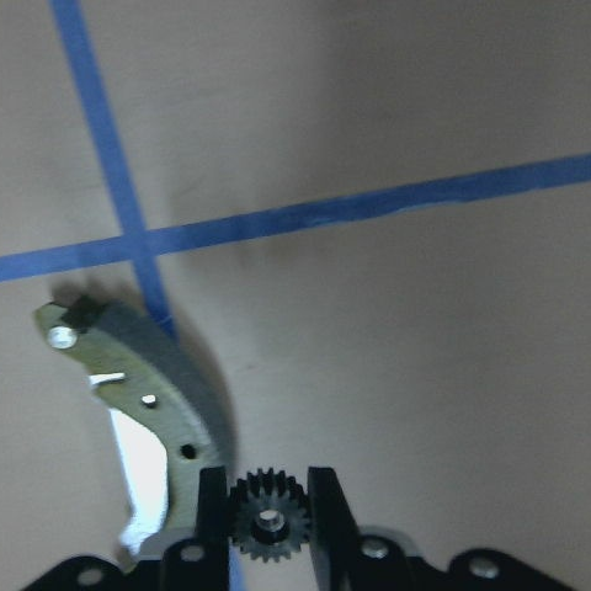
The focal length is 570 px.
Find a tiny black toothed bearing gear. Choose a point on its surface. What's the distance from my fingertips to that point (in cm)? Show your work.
Where the fingertips would meet: at (266, 502), depth ≈ 16.0 cm
Tiny black toothed bearing gear: at (270, 517), depth ≈ 13.5 cm
Forward = object depth − fingertip depth = 13.5 − 16.0 = -2.5 cm
Right of the fingertips ≈ -0.1 cm
Down from the fingertips ≈ -0.5 cm
Straight-line distance = √(forward² + right² + down²) = √((-2.5)² + (-0.1)² + (-0.5)²) = 2.6 cm
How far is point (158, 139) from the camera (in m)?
0.196
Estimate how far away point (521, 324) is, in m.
0.211
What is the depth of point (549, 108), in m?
0.185
